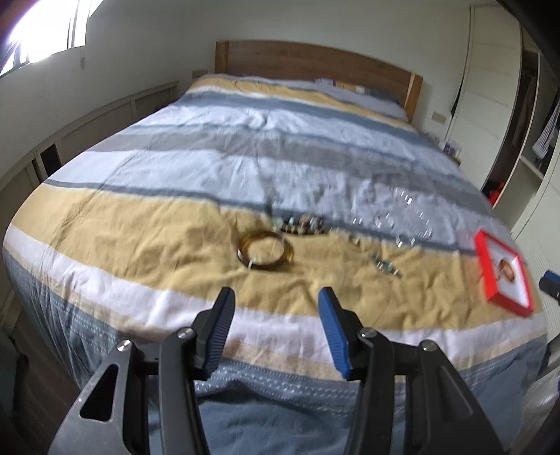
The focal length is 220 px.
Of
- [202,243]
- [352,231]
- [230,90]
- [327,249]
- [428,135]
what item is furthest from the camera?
[428,135]

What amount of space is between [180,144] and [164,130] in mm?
208

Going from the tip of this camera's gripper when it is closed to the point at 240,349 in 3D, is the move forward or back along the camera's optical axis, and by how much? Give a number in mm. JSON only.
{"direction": "forward", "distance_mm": 66}

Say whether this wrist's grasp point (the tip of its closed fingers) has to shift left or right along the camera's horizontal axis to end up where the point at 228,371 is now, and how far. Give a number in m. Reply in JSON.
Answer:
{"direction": "left", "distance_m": 0.050}

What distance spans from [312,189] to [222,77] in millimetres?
1458

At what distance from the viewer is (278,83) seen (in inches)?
50.53

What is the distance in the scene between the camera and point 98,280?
0.733 feet

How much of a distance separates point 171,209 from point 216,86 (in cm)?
132.6

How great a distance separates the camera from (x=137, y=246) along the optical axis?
28.1 cm

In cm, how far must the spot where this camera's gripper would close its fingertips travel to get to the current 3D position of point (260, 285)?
12.9

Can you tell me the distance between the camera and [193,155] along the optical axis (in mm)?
489

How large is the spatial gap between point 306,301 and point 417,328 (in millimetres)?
170

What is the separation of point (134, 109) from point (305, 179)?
167.4cm

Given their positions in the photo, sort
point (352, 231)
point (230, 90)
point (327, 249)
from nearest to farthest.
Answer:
point (327, 249) → point (352, 231) → point (230, 90)

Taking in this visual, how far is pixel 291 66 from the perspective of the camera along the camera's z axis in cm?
140.6

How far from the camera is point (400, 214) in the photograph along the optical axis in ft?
1.376

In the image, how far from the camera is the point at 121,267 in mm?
251

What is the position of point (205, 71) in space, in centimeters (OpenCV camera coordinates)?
(-69.4, -157.4, 153.8)

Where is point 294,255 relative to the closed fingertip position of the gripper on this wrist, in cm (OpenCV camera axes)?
(2.4, -0.6, 17.7)

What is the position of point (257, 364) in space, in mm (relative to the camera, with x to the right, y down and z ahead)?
(-20, 130, 190)

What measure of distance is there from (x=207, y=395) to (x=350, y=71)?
81.46 inches

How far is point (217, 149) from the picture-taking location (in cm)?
51.6

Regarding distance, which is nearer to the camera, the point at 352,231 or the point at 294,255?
the point at 294,255

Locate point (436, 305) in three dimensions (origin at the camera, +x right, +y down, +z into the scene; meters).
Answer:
(0.259, 0.113, 0.265)

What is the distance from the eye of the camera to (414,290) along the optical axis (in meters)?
0.286

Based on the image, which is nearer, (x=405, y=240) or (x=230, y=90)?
(x=405, y=240)

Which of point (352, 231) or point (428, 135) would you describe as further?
point (428, 135)
